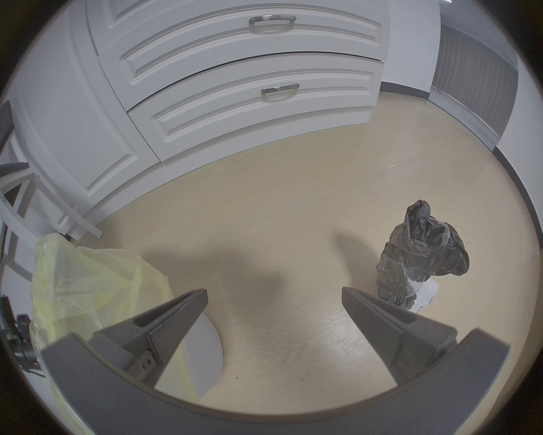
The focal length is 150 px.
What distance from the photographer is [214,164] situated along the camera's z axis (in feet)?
1.463

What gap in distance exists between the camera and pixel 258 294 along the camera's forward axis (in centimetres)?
23.7

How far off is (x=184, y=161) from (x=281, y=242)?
398 millimetres

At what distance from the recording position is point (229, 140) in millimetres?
409

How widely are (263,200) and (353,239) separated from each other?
0.694ft

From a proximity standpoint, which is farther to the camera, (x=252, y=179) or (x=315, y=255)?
(x=252, y=179)

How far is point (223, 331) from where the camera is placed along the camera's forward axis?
210 mm

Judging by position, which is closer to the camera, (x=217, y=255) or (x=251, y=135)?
(x=217, y=255)

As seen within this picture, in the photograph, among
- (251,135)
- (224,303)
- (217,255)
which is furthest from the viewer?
(251,135)

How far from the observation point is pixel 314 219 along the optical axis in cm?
29.5

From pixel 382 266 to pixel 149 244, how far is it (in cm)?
50.8

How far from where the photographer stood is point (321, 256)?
0.255 metres

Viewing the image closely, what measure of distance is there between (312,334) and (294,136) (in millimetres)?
541

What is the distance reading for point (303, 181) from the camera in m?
0.354

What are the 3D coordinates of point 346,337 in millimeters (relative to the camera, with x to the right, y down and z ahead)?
(118, 188, 176)

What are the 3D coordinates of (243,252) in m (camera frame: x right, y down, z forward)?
(-0.055, 0.068, 0.281)

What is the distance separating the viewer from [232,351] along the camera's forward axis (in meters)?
0.190

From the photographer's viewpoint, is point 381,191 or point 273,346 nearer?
point 273,346

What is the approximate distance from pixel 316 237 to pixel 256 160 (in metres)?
0.289

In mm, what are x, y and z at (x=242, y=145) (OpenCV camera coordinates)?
(-95, -235, 441)

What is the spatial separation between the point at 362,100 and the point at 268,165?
1.432 ft

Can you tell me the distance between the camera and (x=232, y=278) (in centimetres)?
25.8

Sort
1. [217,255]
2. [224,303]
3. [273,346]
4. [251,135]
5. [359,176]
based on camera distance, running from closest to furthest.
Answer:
[273,346] → [224,303] → [217,255] → [359,176] → [251,135]
